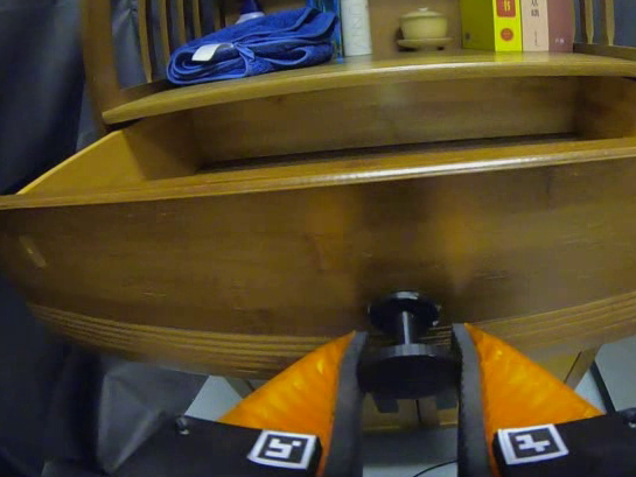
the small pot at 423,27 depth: 49 cm
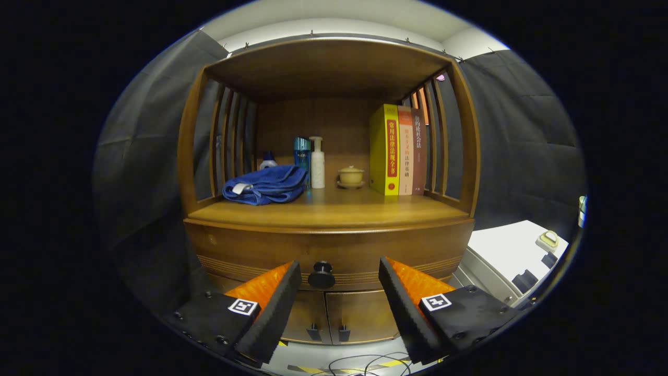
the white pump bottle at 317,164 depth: 58 cm
